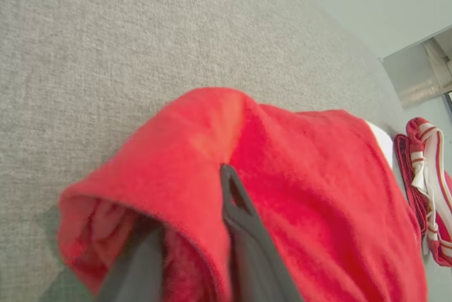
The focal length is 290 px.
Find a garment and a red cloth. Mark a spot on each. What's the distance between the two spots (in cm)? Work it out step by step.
Garment: at (431, 191), depth ≈ 33.0 cm
Red cloth: at (305, 157), depth ≈ 12.0 cm
Gap in the image plane ≈ 24.1 cm
Depth gap = 33.0 - 12.0 = 21.0 cm
Distance = √(gap in the image plane² + depth gap²) = √(24.1² + 21.0²) = 32.0 cm
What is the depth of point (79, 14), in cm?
12.6
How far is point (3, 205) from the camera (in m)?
0.091
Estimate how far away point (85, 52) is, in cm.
12.3
